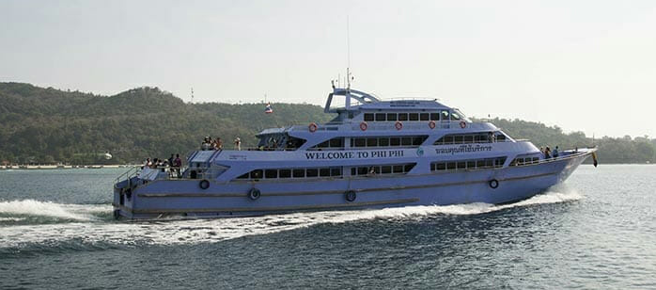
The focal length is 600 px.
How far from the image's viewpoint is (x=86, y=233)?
25.6 metres

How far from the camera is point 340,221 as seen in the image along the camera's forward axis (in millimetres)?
29263

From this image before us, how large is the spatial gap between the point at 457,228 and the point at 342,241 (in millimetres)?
6333

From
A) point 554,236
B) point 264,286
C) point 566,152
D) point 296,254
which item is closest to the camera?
point 264,286

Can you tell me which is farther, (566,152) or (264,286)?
(566,152)

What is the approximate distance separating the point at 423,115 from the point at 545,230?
31.1ft

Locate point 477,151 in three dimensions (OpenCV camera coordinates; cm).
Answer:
(848, 35, 3378)

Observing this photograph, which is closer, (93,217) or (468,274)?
(468,274)

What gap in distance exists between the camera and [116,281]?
18.8m

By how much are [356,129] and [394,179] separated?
337 cm

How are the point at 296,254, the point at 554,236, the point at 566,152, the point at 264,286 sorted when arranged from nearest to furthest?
the point at 264,286 → the point at 296,254 → the point at 554,236 → the point at 566,152

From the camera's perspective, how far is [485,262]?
22.1m

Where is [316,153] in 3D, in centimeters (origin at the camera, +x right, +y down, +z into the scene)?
(-62, 42, 3128)

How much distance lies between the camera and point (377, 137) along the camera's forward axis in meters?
32.8

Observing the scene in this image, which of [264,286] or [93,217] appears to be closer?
[264,286]

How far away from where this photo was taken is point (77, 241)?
23778mm

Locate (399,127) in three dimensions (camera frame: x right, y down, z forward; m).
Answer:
(3.96, -0.96, 32.88)

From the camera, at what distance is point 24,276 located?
63.0 feet

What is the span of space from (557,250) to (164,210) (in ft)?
58.2

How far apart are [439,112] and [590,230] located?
10192 millimetres

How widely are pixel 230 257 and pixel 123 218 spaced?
990cm

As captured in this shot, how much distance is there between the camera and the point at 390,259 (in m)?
22.3

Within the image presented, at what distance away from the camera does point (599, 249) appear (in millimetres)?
24934
